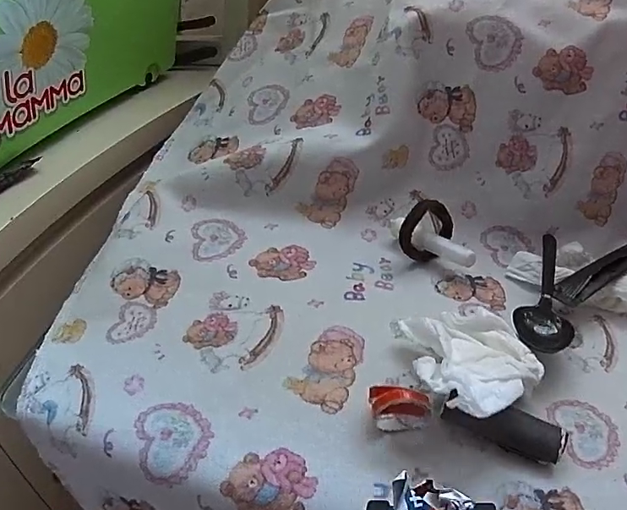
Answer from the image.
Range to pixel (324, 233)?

Around 0.295 m.

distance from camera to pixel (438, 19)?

Around 0.288 m.

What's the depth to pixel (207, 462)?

About 0.174 m.

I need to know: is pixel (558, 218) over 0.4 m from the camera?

no

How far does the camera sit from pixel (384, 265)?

That's 0.273 m.

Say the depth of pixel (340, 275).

I'd say 0.265 m.

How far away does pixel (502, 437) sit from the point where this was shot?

0.173 m or so.

